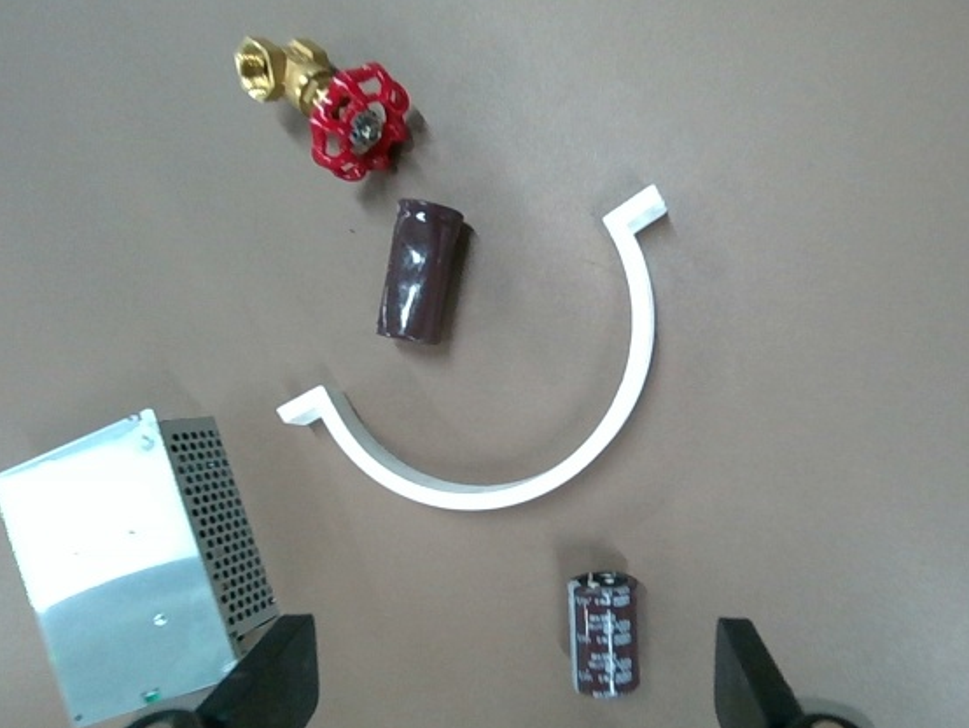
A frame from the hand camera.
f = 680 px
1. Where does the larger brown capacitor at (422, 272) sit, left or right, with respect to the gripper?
left
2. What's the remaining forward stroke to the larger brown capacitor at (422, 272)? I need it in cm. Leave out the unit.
14.5
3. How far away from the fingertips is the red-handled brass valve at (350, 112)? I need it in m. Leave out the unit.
0.229
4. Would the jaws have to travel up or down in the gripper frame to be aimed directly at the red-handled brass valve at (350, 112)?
up
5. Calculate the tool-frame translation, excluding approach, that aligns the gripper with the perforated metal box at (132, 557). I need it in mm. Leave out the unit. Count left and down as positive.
(+189, +25)
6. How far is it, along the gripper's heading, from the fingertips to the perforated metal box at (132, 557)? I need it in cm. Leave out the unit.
14.8
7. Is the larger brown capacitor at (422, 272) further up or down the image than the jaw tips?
up
